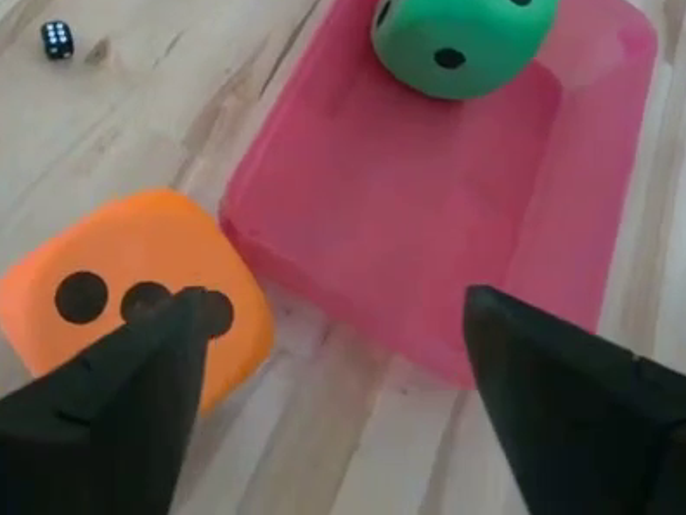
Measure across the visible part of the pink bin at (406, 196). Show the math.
Physical size ≈ 19.7 cm
Edge pixels: (307, 50), (618, 229)
Size in pixels = sqrt((618 - 307)^2 + (229 - 50)^2) = 359 px
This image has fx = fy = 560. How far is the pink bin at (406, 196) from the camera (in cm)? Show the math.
Distance = focal length * physical size / size in pixels = 560 * 19.7 / 359 = 30.7 cm
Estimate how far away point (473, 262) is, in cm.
33.3
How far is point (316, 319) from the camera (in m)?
0.29
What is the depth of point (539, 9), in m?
0.29
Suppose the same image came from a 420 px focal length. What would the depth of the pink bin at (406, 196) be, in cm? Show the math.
Distance = focal length * physical size / size in pixels = 420 * 19.7 / 359 = 23.0 cm
